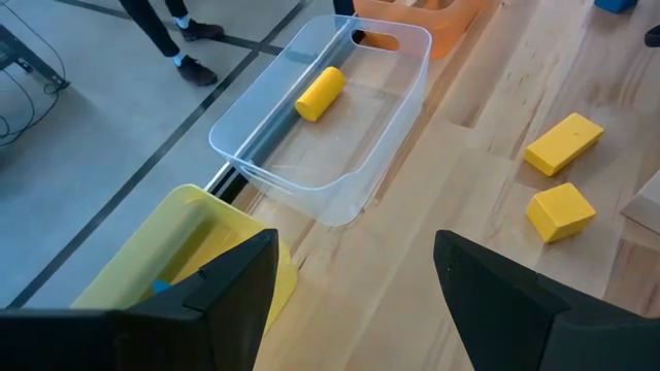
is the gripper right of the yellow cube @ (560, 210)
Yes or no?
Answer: no
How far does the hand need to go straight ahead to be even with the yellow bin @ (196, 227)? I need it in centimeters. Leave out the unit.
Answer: 19.3
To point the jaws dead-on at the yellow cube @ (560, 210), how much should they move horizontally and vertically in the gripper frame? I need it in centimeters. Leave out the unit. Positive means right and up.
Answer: 15.6, -4.2
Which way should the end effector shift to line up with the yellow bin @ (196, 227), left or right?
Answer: left
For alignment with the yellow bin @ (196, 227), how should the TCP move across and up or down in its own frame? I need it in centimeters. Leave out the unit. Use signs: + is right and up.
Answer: -14.2, -9.0
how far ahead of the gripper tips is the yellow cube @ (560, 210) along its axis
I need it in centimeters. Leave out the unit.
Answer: 12.5
